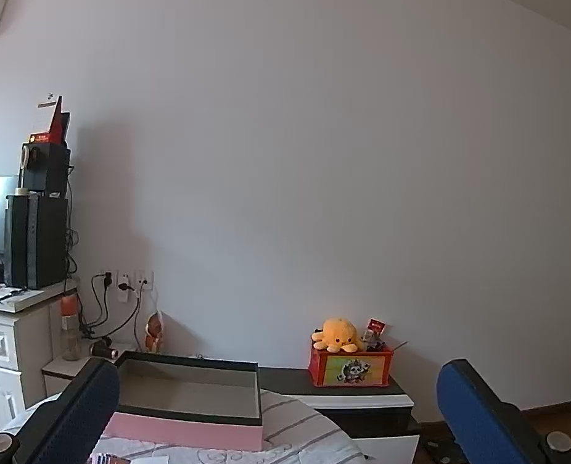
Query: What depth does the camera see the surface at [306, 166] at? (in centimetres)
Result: 163.2 cm.
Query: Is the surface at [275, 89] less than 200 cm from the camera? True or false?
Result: True.
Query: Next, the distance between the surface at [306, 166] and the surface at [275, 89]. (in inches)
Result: 14.9 in.
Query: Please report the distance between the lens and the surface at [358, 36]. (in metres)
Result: 1.654 m.
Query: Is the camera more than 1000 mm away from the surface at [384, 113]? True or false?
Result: True.
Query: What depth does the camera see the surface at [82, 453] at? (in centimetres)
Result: 7.4 cm.
